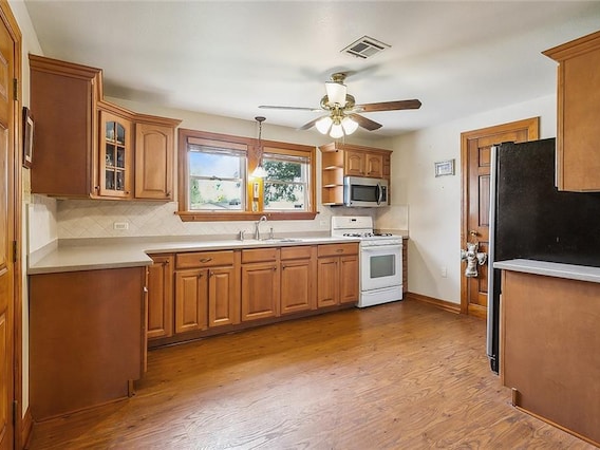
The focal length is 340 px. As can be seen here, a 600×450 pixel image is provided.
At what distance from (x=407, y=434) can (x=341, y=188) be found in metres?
3.19

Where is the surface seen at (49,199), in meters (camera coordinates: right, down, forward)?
(-2.05, -0.21, 2.68)

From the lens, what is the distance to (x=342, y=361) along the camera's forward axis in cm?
281

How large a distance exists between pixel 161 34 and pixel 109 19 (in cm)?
30

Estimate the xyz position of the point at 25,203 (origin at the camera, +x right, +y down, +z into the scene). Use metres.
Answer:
(-1.55, -0.12, 1.86)

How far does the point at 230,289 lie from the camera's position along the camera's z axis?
3.40 m

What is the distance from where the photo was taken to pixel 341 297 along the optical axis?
4238 mm

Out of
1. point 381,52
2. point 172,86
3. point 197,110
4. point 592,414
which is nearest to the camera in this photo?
point 592,414

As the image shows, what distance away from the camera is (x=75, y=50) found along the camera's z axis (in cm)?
241

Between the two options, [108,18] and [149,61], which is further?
[149,61]

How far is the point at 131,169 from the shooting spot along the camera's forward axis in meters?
3.13

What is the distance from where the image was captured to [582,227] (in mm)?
2214

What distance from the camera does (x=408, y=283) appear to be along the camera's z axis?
16.4ft

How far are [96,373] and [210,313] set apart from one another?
1.24 meters

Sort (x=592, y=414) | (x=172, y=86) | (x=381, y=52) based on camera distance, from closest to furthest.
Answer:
1. (x=592, y=414)
2. (x=381, y=52)
3. (x=172, y=86)

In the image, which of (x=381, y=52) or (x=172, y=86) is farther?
(x=172, y=86)

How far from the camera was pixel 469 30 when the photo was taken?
219 cm

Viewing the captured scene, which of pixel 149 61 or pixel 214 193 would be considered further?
pixel 214 193

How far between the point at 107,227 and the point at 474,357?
3613mm

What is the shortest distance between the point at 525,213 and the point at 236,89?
8.58 feet

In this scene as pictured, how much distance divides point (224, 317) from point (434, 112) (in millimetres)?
3278

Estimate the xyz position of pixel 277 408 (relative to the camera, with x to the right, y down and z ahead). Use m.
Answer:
(-0.14, 1.16, 2.12)

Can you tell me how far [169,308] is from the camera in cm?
306
